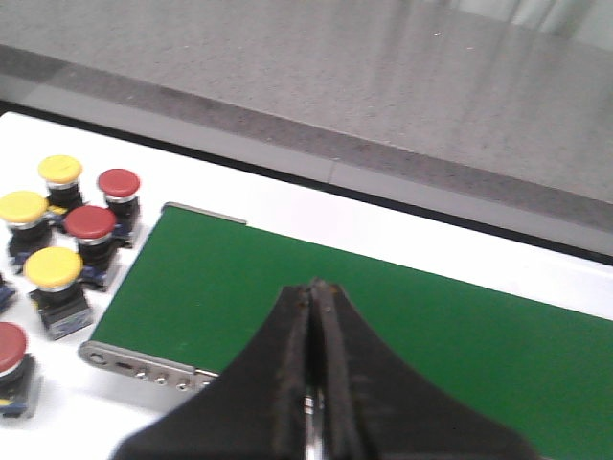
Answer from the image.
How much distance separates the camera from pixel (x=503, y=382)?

around 15.0 inches

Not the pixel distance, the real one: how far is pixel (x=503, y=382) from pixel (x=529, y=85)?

around 21.2 inches

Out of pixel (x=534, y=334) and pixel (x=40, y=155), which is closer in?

pixel (x=534, y=334)

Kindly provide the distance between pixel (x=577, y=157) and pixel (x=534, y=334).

around 11.7 inches

